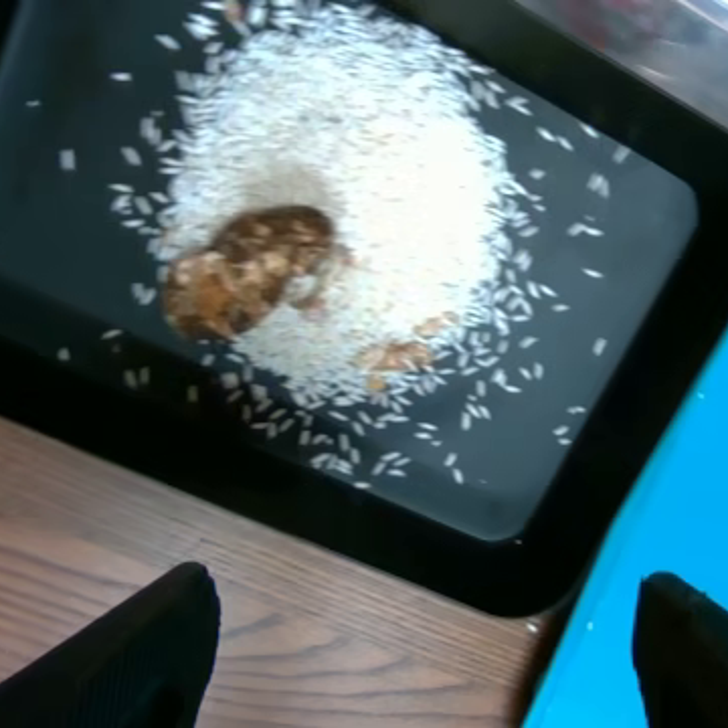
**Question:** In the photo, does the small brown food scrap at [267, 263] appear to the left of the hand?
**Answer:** yes

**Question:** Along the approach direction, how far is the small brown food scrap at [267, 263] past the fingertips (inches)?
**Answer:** 5.5 inches

